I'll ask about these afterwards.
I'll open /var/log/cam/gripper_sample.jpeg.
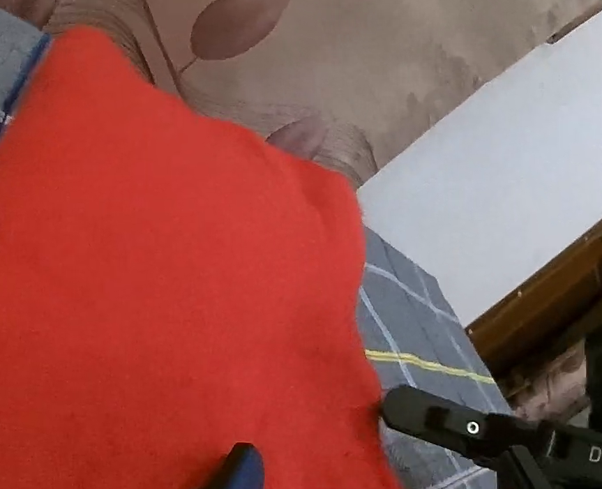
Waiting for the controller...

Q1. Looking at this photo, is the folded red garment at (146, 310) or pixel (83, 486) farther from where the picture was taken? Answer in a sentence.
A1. Checking the folded red garment at (146, 310) against pixel (83, 486), the farther from the camera turns out to be the folded red garment at (146, 310).

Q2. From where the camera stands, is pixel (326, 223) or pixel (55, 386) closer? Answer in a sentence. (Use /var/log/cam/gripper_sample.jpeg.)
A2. Of pixel (326, 223) and pixel (55, 386), the camera is closer to pixel (55, 386).

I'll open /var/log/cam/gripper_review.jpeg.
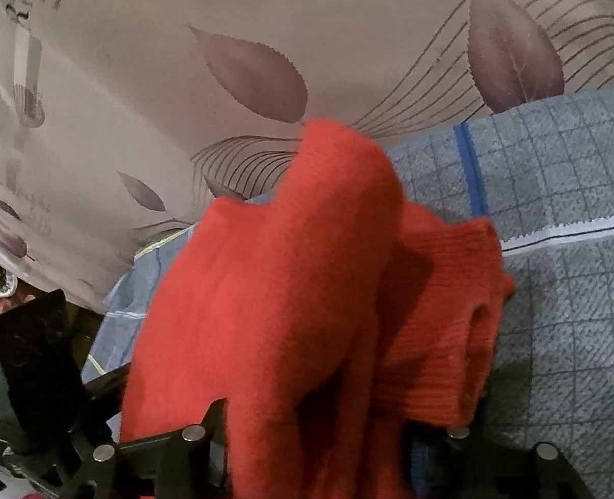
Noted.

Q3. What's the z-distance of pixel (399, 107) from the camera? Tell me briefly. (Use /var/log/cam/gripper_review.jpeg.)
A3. The range from the camera to pixel (399, 107) is 18.1cm.

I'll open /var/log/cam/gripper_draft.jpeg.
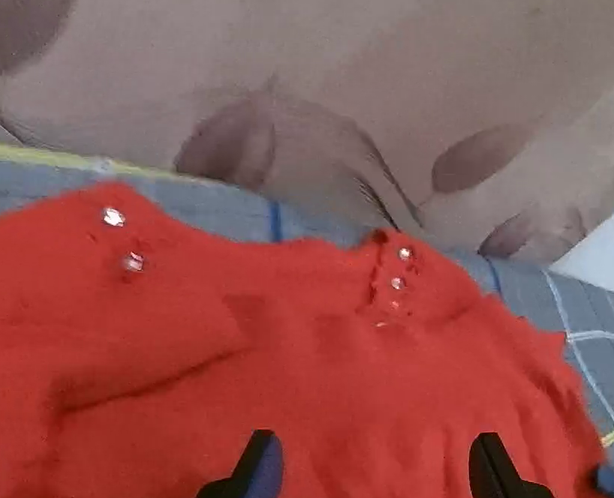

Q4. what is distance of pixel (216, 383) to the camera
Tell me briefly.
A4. The z-distance from the camera to pixel (216, 383) is 18.3cm.

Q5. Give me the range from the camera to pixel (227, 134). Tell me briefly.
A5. Looking through the camera, pixel (227, 134) is about 26.6cm away.

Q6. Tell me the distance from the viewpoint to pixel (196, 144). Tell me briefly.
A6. Pixel (196, 144) lies at roughly 26.6cm from the camera.

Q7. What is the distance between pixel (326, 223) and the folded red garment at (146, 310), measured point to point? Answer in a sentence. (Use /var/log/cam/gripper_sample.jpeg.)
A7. Pixel (326, 223) and the folded red garment at (146, 310) sit about 13.4cm from each other.

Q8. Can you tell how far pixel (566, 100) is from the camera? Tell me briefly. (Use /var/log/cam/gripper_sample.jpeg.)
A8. The distance from the camera to pixel (566, 100) is 46.3cm.

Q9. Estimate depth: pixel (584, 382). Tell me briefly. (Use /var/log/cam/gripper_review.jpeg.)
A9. The z-distance from the camera to pixel (584, 382) is 6.4cm.

